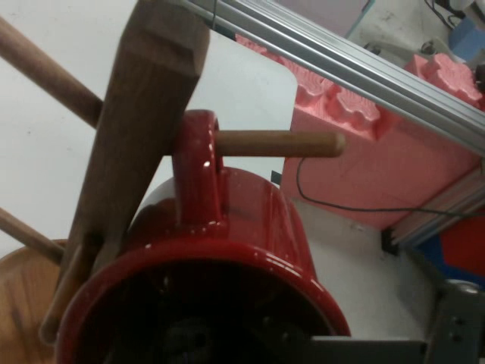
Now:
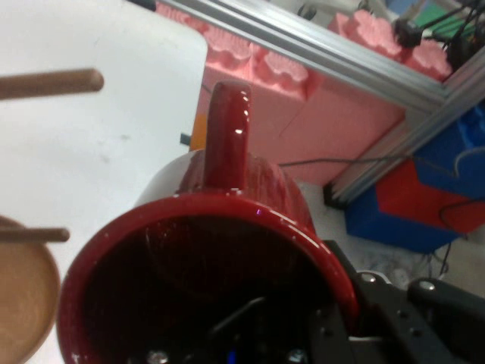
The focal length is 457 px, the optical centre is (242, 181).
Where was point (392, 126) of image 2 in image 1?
[465, 174]
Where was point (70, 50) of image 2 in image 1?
hidden
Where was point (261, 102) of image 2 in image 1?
hidden
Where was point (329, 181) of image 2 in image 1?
[388, 226]
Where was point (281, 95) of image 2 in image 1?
[351, 134]
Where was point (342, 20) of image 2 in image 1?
[420, 62]
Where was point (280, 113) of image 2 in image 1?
[346, 152]
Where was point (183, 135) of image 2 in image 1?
[273, 172]
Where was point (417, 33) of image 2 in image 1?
out of view
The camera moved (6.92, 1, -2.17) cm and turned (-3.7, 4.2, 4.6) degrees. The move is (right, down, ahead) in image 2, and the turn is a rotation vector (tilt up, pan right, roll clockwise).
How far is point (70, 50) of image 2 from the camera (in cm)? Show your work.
In image 1: hidden, so can't triangulate
Depth ~ 56.8 cm
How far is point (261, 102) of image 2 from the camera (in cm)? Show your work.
In image 1: hidden, so can't triangulate
Depth ~ 116.1 cm
